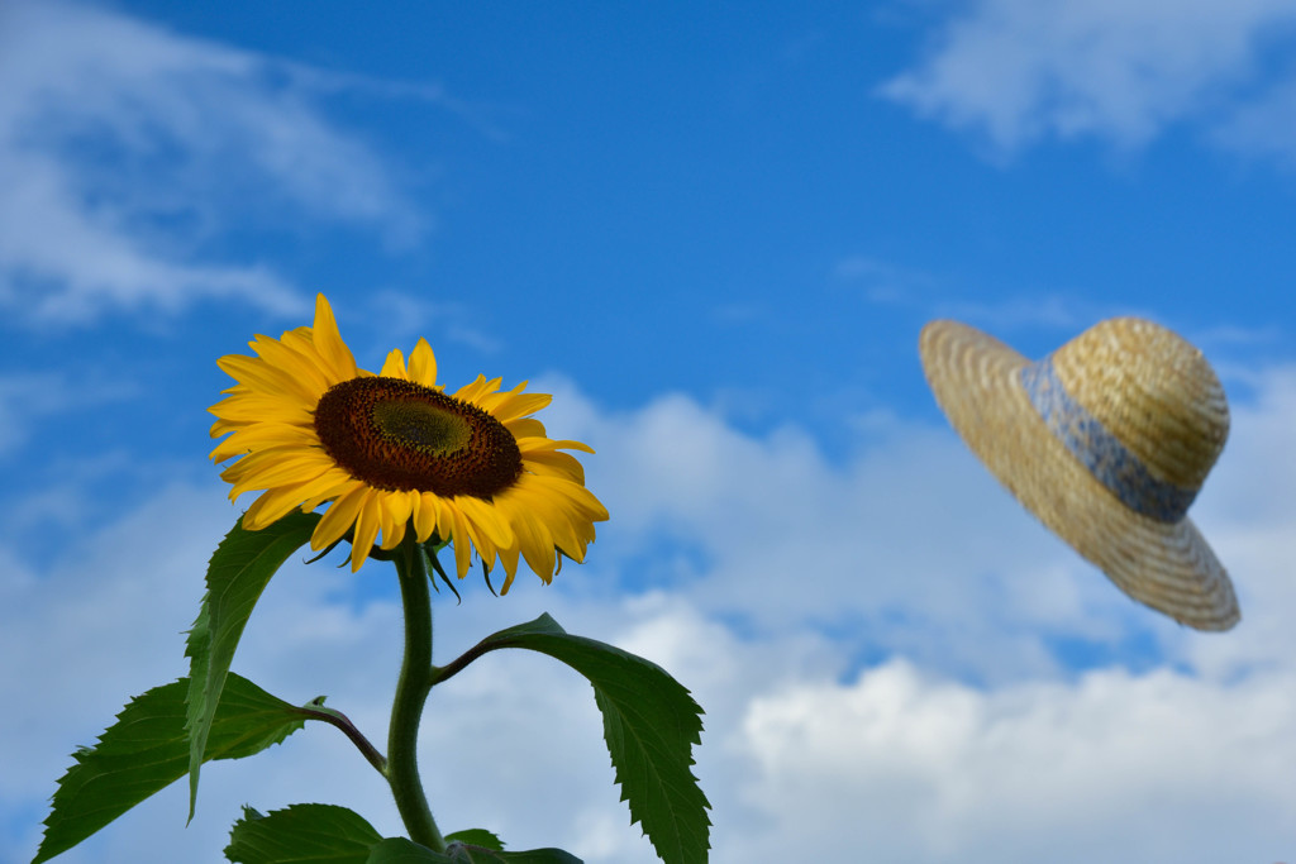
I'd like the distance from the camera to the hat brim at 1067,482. 1749 mm.
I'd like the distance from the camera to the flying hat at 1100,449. 1734 mm.
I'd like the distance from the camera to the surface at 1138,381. 1722 mm.
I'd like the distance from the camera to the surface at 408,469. 847 mm.
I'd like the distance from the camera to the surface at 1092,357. 1770 mm.
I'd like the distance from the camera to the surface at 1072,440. 1758 mm.
